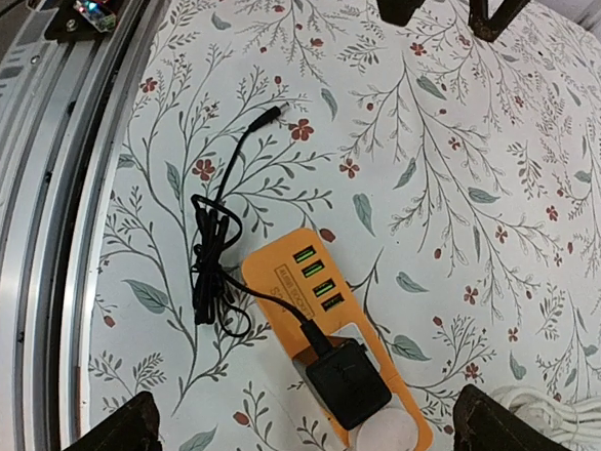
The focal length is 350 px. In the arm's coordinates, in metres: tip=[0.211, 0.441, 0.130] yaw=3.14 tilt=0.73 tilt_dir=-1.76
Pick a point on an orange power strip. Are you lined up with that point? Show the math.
Orange power strip: pixel (294, 270)
Going straight down, the gripper lands at: (274, 370)
Offset right in the picture ≈ 0.010 m
Offset up in the picture ≈ 0.059 m
Picture right, in the arm's axes = (cos(yaw), sin(yaw)) = (cos(3.14), sin(3.14)) = (-1.000, 0.002)
Picture up, in the arm's axes = (-sin(yaw), cos(yaw)) = (-0.002, -1.000)
Move = offset right · picture right + offset up · picture up = 0.010 · (-1.000, 0.002) + 0.059 · (-0.002, -1.000) = (-0.010, -0.059) m
New position = tip + move = (0.211, 0.441) + (-0.010, -0.059) = (0.201, 0.382) m
Distance to move = √((-0.010)² + (-0.059)²) = 0.060 m
Lined up (within 0.02 m)? 0.060 ≥ 0.02, so no
